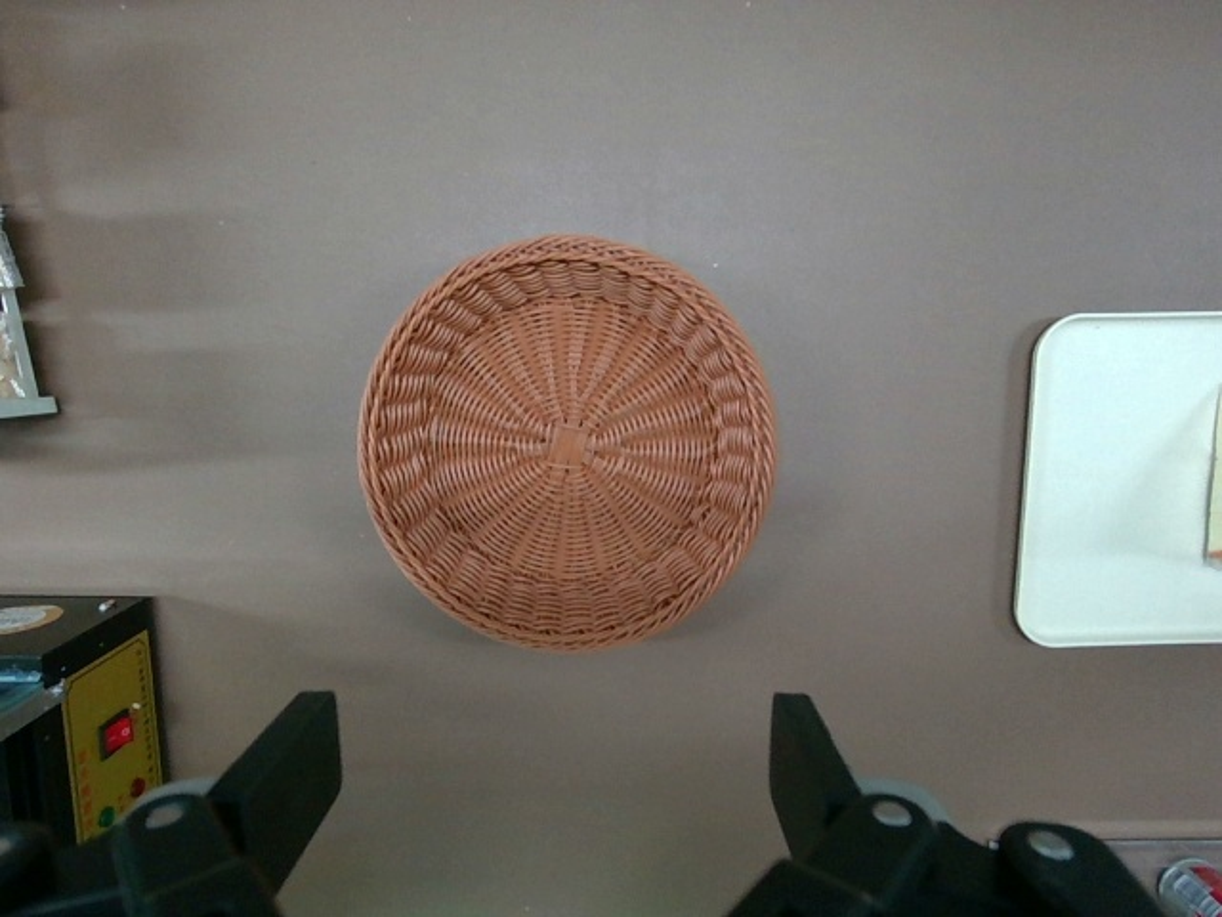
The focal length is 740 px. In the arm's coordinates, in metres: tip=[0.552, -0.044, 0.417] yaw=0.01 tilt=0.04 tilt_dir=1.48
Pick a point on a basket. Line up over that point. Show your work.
Basket: pixel (568, 442)
Going straight down, the gripper lands at: (595, 468)
Offset right in the picture ≈ -0.021 m
Offset up in the picture ≈ 0.020 m
Picture right, in the arm's axes = (cos(yaw), sin(yaw)) = (cos(0.01), sin(0.01)) = (1.000, 0.010)
Picture up, in the arm's axes = (-sin(yaw), cos(yaw)) = (-0.010, 1.000)
Move = offset right × picture right + offset up × picture up = -0.021 × (1.000, 0.010) + 0.020 × (-0.010, 1.000) = (-0.021, 0.020) m
New position = tip + move = (0.552, -0.044) + (-0.021, 0.020) = (0.531, -0.024) m
Length of the move = √((-0.021)² + 0.020²) = 0.029 m
Lined up before moving (within 0.02 m)? 0.029 ≥ 0.02, so no
